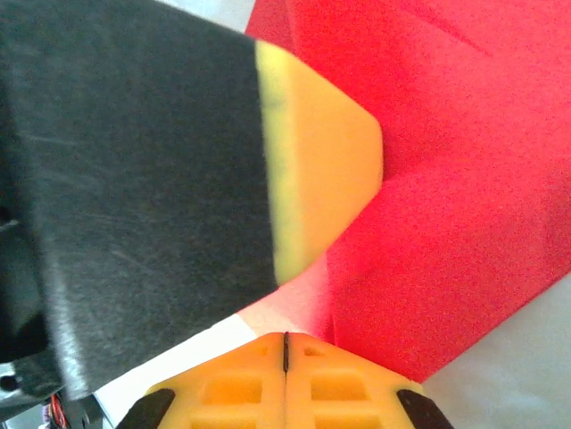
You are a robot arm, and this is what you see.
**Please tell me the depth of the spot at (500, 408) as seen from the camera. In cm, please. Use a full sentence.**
The camera's distance to the spot at (500, 408) comes out to 7.4 cm.

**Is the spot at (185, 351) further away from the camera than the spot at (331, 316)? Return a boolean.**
True

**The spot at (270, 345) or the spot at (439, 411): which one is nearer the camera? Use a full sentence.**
For the spot at (270, 345) versus the spot at (439, 411), closer to the camera is the spot at (439, 411).

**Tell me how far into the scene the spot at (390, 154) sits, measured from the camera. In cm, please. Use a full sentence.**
The spot at (390, 154) appears at a camera distance of 7.9 cm.

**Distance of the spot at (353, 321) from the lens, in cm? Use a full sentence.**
The spot at (353, 321) lies at roughly 9.4 cm from the camera.

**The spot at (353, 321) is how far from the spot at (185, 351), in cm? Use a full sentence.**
Going straight from the spot at (185, 351) to the spot at (353, 321) covers 9.7 cm.

